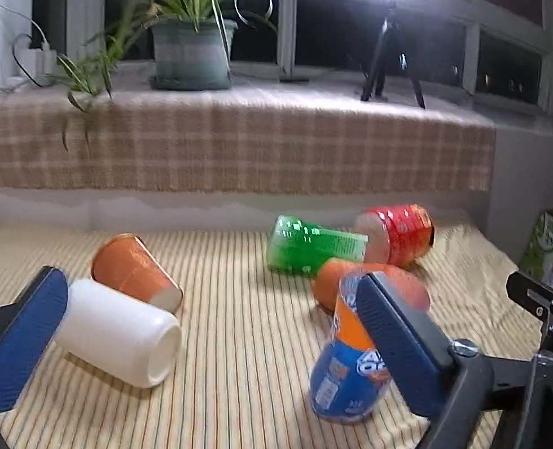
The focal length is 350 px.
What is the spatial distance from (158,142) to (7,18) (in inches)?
17.41

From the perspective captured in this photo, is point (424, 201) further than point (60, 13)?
No

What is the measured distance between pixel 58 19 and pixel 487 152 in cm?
122.0

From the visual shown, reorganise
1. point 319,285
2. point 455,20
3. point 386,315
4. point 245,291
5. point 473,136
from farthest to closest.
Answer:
point 455,20 > point 473,136 > point 245,291 > point 319,285 > point 386,315

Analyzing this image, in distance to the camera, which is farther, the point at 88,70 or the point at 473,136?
the point at 473,136

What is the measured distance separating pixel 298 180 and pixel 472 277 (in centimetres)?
30.1

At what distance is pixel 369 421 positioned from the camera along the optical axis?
257 millimetres

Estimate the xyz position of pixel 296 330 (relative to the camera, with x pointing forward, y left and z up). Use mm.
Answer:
(351, -24, -111)

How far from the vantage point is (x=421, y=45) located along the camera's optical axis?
1228 millimetres

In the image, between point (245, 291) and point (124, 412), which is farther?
point (245, 291)

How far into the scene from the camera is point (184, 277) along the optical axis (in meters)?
0.405

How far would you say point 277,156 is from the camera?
483mm

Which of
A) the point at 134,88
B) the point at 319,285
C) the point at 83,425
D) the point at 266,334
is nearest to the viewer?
the point at 83,425

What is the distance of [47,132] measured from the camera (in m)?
0.392

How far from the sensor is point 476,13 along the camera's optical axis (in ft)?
3.801

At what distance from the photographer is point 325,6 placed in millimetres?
1067

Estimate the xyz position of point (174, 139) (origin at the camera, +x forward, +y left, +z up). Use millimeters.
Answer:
(441, 136, 114)

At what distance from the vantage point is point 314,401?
0.837ft

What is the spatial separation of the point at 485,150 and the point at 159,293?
23.57 inches

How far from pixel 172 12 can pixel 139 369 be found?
49.0cm

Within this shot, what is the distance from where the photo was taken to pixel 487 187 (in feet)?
1.901

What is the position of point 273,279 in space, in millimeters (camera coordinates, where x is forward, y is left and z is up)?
(426, 2, -68)

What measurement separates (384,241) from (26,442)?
420 millimetres
